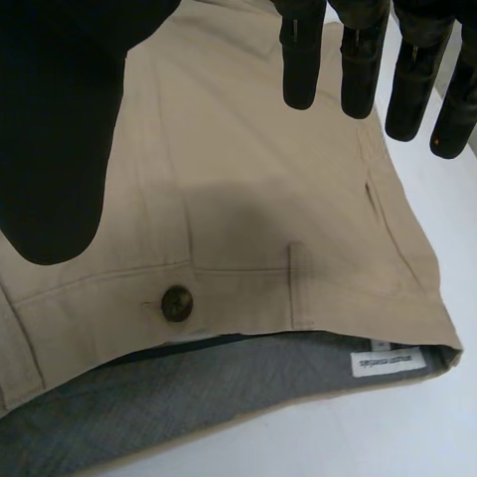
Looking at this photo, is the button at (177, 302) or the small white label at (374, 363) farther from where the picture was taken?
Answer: Probably the small white label.
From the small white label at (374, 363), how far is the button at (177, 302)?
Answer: Looks like 6.2 in.
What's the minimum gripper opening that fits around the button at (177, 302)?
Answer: The button at (177, 302): about 0.7 in.
